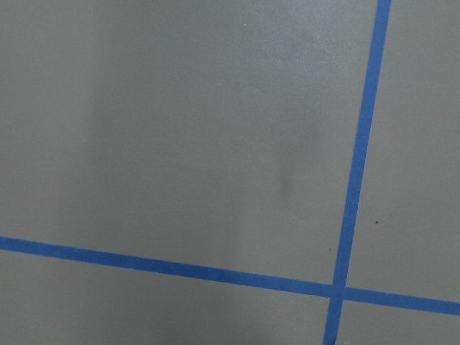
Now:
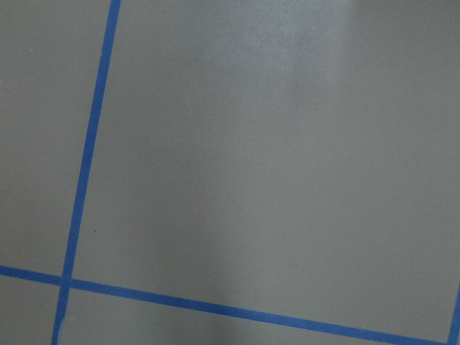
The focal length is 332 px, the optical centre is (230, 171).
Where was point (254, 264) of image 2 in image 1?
out of view
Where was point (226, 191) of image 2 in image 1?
out of view
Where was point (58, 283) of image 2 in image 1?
[328, 294]
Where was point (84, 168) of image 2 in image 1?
[361, 139]
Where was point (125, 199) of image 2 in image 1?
[416, 179]
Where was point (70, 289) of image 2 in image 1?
[344, 301]
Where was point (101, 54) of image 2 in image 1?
out of view
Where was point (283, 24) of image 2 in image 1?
out of view
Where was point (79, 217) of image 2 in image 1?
[355, 204]
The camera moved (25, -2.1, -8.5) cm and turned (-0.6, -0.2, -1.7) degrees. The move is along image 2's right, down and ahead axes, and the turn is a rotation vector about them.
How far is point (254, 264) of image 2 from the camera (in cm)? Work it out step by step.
In image 1: out of view, so can't triangulate
Estimated depth ≈ 33.8 cm
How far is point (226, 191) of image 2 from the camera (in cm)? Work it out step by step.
In image 1: out of view, so can't triangulate
Estimated depth ≈ 33.7 cm
